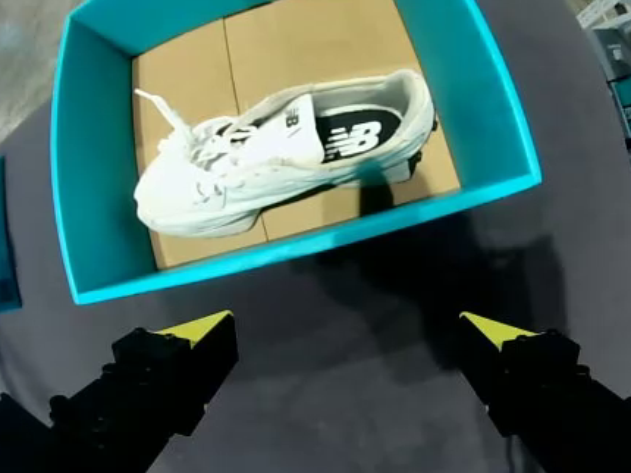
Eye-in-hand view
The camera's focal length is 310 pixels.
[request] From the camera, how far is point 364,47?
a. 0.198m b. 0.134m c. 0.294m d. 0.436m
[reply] c.
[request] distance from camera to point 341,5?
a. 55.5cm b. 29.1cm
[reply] b.
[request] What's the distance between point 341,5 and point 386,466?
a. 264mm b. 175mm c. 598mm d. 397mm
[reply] c.
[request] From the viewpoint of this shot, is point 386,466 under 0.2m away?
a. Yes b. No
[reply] b.
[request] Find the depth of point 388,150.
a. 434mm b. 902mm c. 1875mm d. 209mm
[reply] d.
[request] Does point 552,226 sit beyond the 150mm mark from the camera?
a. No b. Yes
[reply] b.
